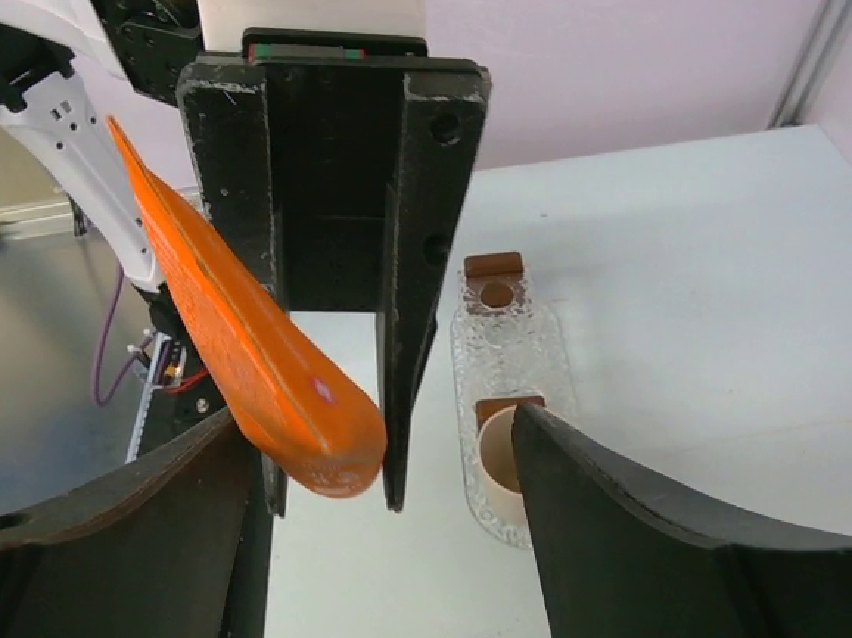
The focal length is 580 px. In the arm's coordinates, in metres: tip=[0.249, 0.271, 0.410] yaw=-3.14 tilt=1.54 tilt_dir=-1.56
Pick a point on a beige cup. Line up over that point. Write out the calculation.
Beige cup: pixel (500, 444)
Where the gripper would land: (393, 456)
Offset right in the image ≈ 0.058 m
Offset up in the image ≈ 0.155 m
Image right, in the arm's axes = (cos(yaw), sin(yaw)) = (cos(-3.14), sin(-3.14)) = (-1.000, -0.002)
Image up, in the arm's axes = (-sin(yaw), cos(yaw)) = (0.002, -1.000)
Move = offset right * image right + offset up * image up = 0.058 * (-1.000, -0.002) + 0.155 * (0.002, -1.000) = (-0.058, -0.155) m
Target = tip + move = (0.249, 0.271) + (-0.058, -0.155) = (0.191, 0.116) m
Length of the move = sqrt((-0.058)^2 + (-0.155)^2) = 0.165 m
Lined up before the move (within 0.02 m)? 0.165 >= 0.02, so no
